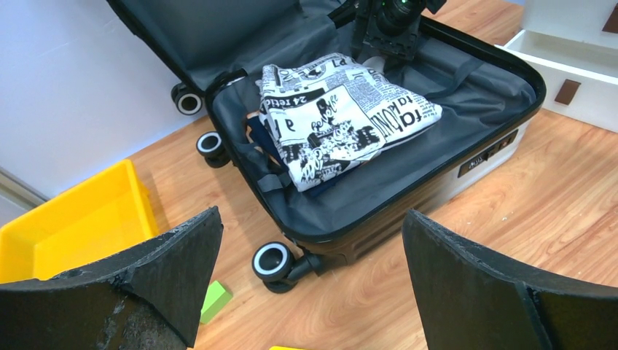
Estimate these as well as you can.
how far left-right is the green block relative to the hand
A: right 13.2 centimeters
B: left 13.2 centimeters
=> B: left 13.2 centimeters
How far forward until the jaws are level with the green block?
A: 9.1 centimeters
B: 4.5 centimeters
C: 6.4 centimeters
=> C: 6.4 centimeters
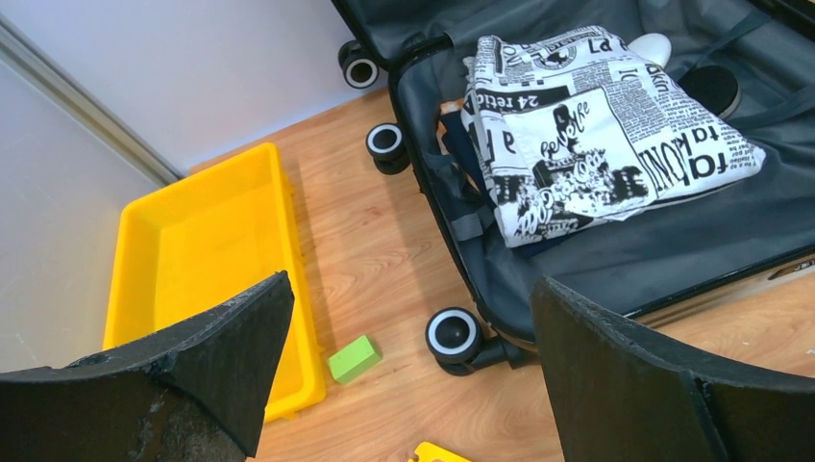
how far left-right is the grey strap at pixel [471, 225] relative to the hand
A: right 5.4 centimeters
B: left 5.4 centimeters
=> A: right 5.4 centimeters
How far forward until the jaws are level with the small green block?
A: 9.1 centimeters
B: 17.3 centimeters
=> A: 9.1 centimeters
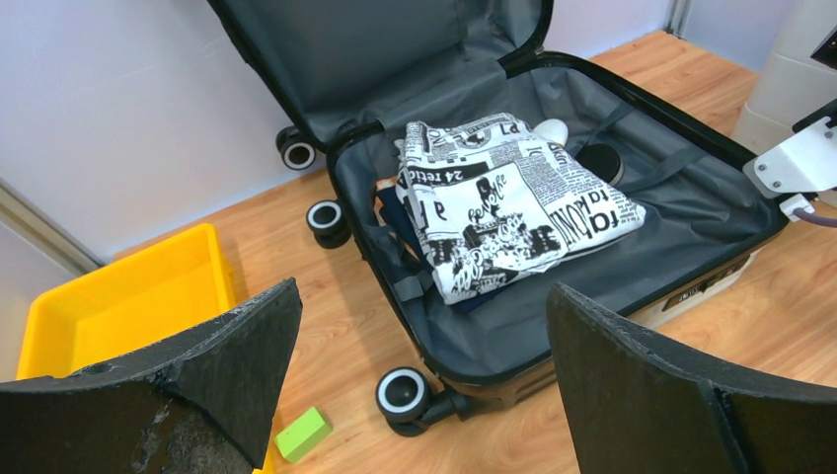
how far left-right is the newspaper-print garment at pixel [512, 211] relative to the hand
A: right 9.7 centimeters
B: left 9.7 centimeters
=> A: right 9.7 centimeters
How far forward until the jaws are level with the wheel at pixel [402, 392]?
A: 6.7 centimeters
B: 20.5 centimeters
C: 11.7 centimeters
=> A: 6.7 centimeters
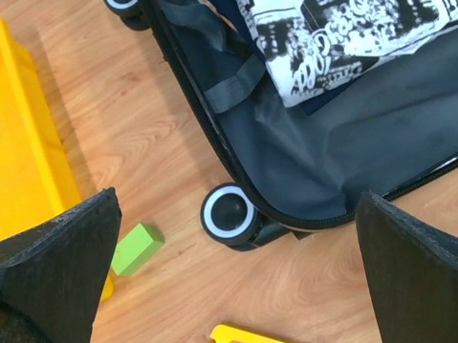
how far left-right is the small green block relative to the hand
A: left 9.7 centimeters
B: right 9.7 centimeters
=> A: left 9.7 centimeters
How far forward until the jaws are level with the luggage at pixel [441, 104]?
A: 15.3 centimeters
B: 7.1 centimeters
=> A: 15.3 centimeters
